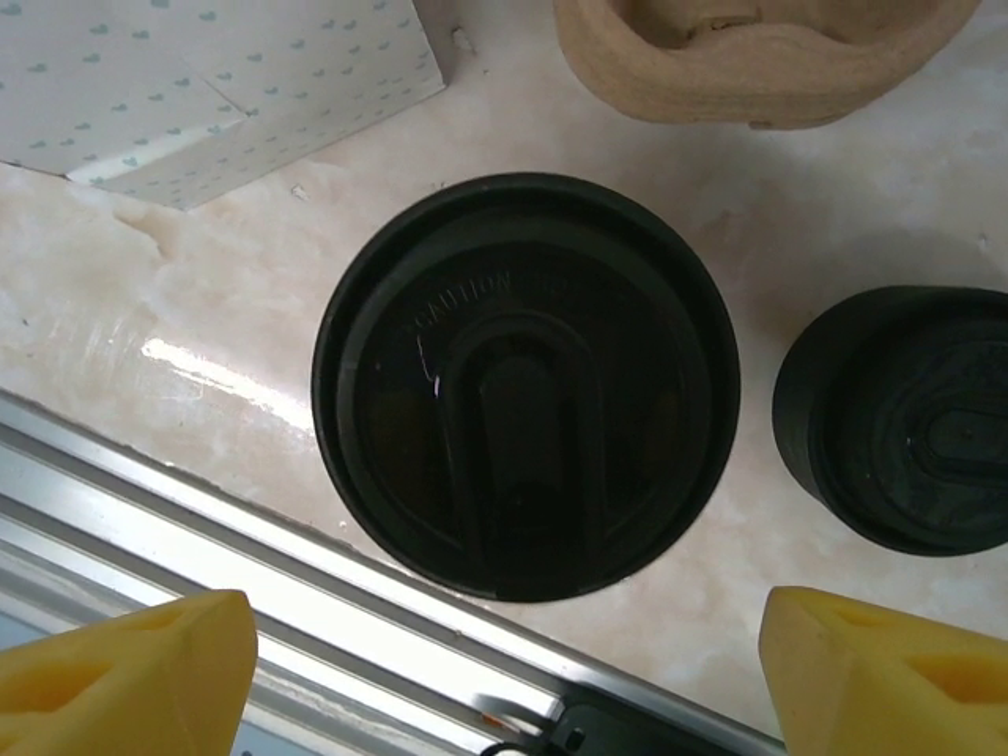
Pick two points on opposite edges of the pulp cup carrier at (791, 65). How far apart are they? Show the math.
Physical size ~ 8.8 cm
Endpoints: (569, 65), (923, 65)
Size in pixels = 923 - 569 = 354 px
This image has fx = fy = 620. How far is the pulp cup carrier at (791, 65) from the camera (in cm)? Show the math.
Distance from the camera = focal length * physical size / size in pixels = 620 * 8.8 / 354 = 15.4 cm
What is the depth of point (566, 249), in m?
0.118
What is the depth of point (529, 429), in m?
0.114
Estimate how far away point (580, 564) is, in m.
0.119
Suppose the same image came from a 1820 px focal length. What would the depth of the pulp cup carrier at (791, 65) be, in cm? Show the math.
Distance from the camera = focal length * physical size / size in pixels = 1820 * 8.8 / 354 = 45.2 cm
